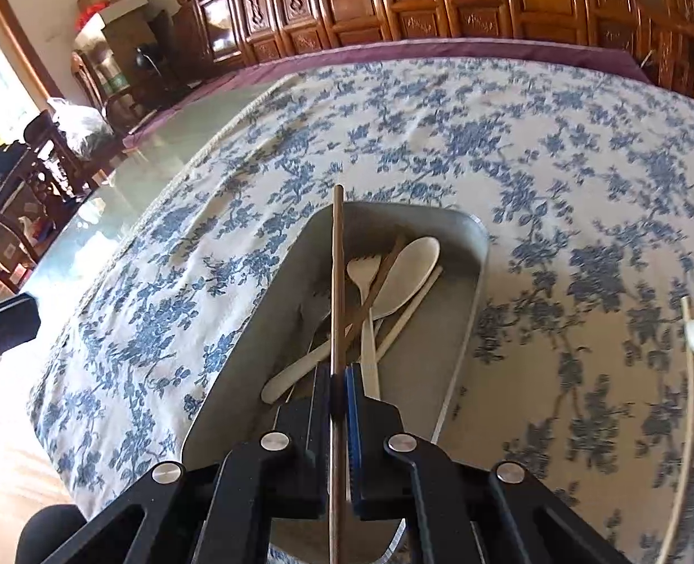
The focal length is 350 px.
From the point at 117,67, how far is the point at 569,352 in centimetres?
207.2

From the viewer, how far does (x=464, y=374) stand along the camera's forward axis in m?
0.198

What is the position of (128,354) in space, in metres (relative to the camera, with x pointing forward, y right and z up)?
(0.282, -0.211, -0.070)

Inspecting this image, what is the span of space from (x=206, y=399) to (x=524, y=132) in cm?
39.3

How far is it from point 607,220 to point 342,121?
0.350 meters

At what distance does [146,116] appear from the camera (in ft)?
4.434

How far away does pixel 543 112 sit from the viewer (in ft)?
1.129

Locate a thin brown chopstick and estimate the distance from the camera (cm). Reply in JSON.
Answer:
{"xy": [338, 303], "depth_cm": 15.9}

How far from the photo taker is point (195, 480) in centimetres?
6.7

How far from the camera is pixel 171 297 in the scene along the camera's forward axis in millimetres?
315

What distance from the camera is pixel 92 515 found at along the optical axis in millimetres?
187

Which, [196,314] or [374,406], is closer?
[374,406]

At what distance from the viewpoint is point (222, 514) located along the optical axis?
53mm

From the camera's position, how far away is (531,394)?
0.177 metres

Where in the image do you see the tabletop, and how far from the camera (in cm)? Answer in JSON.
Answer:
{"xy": [537, 146], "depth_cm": 30.8}

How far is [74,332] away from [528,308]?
19.29 inches

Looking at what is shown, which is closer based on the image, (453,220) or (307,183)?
(453,220)

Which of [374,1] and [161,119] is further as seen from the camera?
[161,119]

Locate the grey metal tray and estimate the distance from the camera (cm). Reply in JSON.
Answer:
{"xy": [475, 247], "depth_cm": 21.1}

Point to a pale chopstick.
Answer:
(689, 431)

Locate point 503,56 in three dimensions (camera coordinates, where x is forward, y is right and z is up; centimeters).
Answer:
(74.8, 44.2, 63.4)
